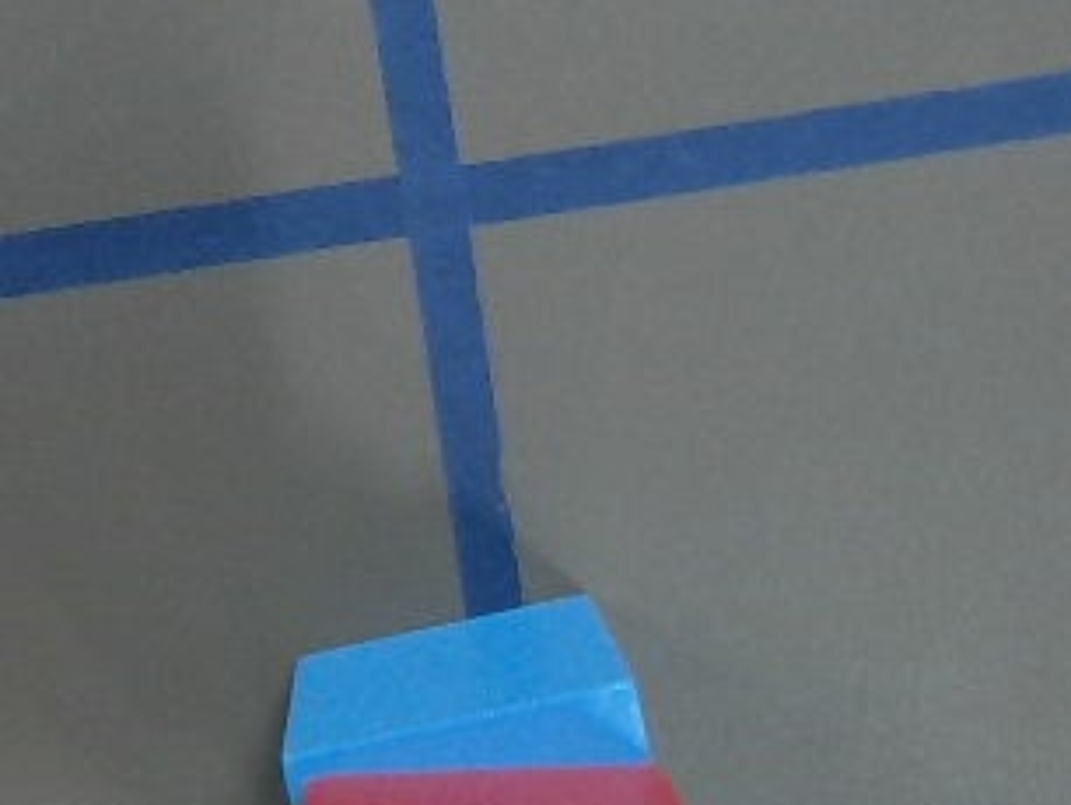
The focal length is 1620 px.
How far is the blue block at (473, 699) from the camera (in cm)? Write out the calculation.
Actual span: about 5.0 cm
Edges: (288, 728), (630, 676)
Span in the image = sqrt((630 - 288)^2 + (728 - 676)^2) = 346 px
Distance = focal length * actual span / span in the image = 1620 * 5.0 / 346 = 23.4 cm
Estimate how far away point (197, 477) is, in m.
0.264
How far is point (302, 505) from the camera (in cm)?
26.6
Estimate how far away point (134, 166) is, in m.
0.257
